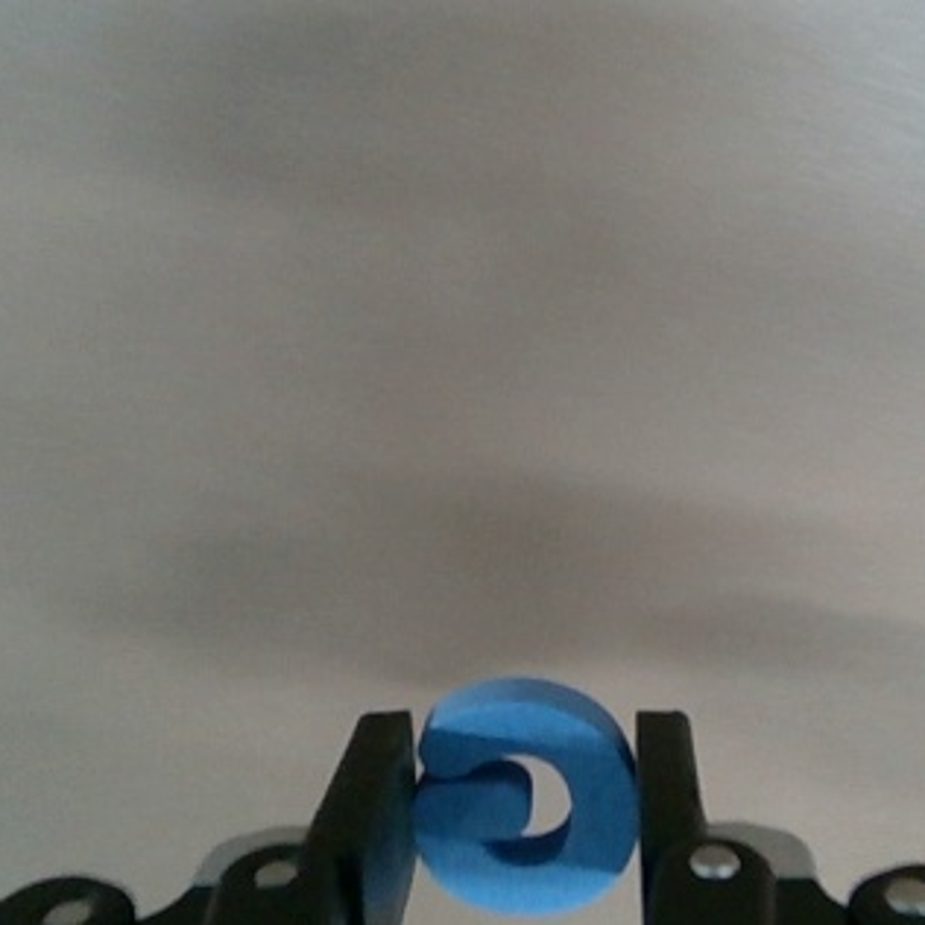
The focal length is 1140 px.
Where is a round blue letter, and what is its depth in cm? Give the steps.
Pixel: (522, 797)
Edges: (526, 680), (526, 914)
Size in the image = 914 − 680 = 234 px
True size ≈ 3.1 cm
Depth = focal length × true size / size in the image = 1140 × 3.1 / 234 = 15.1 cm
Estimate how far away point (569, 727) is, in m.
0.14
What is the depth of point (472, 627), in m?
0.20
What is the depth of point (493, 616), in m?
0.20
